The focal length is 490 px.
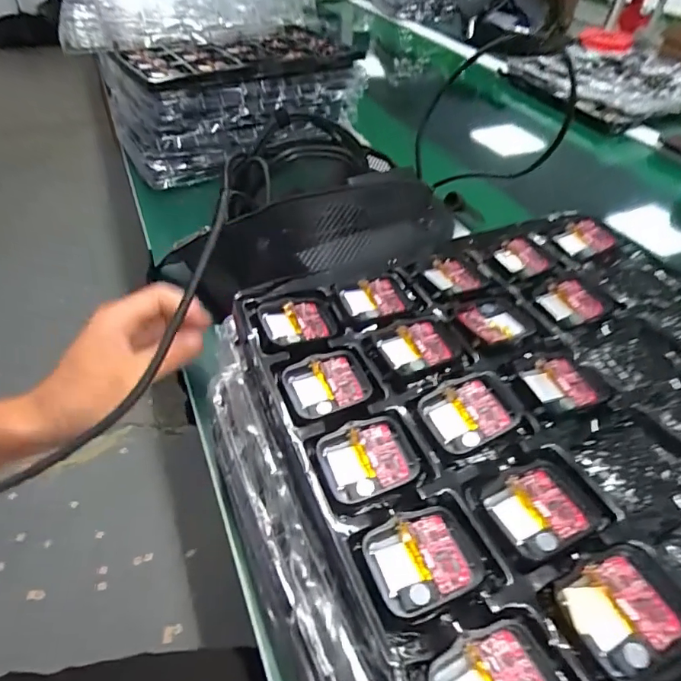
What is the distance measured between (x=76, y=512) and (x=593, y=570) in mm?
1142

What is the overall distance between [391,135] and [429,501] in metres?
0.55

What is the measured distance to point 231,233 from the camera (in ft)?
1.53

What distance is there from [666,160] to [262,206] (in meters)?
0.67

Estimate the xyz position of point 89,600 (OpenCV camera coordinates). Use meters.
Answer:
(-0.483, 0.500, 0.934)

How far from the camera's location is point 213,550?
1001 mm

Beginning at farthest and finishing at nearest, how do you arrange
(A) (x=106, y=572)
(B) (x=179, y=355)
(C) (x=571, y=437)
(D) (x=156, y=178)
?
(A) (x=106, y=572), (D) (x=156, y=178), (B) (x=179, y=355), (C) (x=571, y=437)

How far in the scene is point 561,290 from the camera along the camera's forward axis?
31.6 centimetres

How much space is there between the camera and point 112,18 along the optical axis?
633 millimetres

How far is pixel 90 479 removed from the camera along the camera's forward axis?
1.12 meters

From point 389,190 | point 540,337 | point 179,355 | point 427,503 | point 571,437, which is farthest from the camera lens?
point 389,190

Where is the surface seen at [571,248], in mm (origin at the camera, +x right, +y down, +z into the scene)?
(169, -67, 354)

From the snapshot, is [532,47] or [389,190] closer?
[389,190]

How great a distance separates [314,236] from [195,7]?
0.42m

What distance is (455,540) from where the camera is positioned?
0.673 ft

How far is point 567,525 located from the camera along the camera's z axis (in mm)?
207

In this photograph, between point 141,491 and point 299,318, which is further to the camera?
point 141,491

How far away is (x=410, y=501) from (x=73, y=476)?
1135mm

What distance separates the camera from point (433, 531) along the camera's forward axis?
208 millimetres

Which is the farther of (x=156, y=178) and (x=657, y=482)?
(x=156, y=178)

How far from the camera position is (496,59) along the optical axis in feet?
3.27

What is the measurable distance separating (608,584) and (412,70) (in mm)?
1398

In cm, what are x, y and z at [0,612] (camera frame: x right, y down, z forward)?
(-63.2, 50.6, 90.3)
